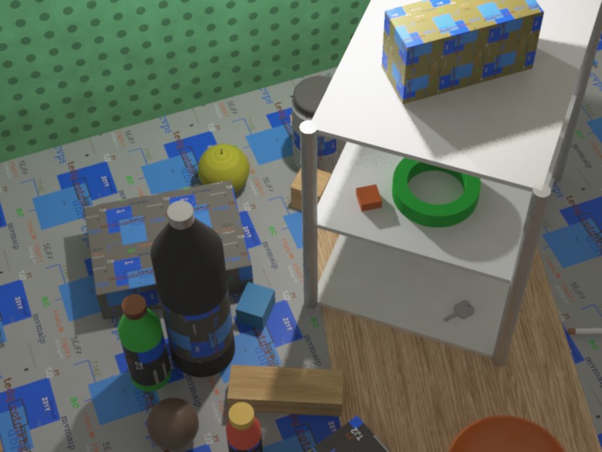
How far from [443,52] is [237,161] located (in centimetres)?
48.2

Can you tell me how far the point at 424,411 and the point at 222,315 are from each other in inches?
11.73

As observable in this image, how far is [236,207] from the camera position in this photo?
5.235 feet

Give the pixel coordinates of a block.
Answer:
(287, 389)

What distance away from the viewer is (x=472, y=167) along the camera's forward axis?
1.24m

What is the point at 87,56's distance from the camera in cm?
174.5

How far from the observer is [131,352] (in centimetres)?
141.2

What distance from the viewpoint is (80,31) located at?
170.1cm

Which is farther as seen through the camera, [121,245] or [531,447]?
[121,245]

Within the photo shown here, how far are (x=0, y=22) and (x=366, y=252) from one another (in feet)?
2.08

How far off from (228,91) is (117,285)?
52.6 centimetres

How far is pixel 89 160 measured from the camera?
1736 mm

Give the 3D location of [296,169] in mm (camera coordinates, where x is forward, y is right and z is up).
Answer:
(1718, -8, 87)

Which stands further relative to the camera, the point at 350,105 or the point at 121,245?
the point at 121,245

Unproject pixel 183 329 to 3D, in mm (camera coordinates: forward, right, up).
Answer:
(1407, -149, -131)

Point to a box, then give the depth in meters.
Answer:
(457, 44), 1.245 meters

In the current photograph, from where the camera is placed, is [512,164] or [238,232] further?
[238,232]

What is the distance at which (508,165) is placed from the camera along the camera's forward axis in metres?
1.24

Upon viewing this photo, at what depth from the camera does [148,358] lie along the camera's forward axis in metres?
1.42
